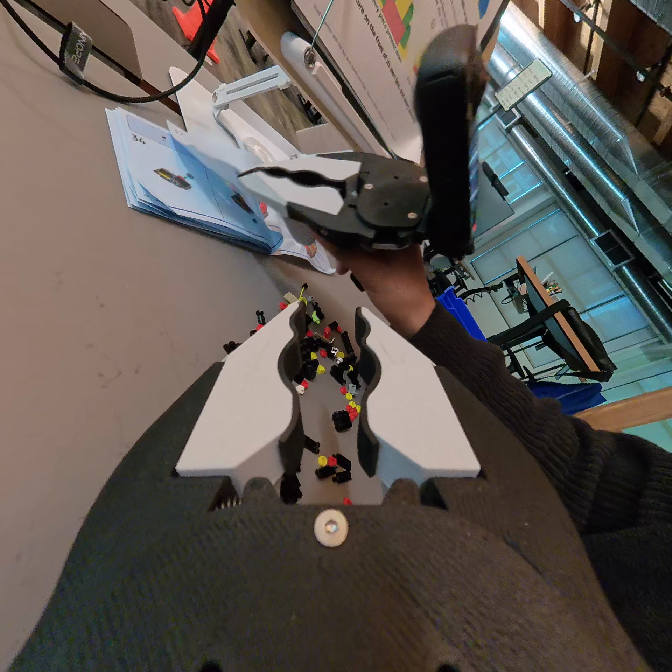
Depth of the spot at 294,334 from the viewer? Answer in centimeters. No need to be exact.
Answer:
11 cm.
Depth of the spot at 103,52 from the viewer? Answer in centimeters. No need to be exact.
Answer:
26 cm.
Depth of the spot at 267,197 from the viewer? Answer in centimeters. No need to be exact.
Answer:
22 cm.
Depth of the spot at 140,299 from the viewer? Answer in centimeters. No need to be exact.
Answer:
18 cm.
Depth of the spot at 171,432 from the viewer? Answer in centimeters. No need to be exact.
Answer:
7 cm.
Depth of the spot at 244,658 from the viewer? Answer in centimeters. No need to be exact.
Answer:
4 cm.
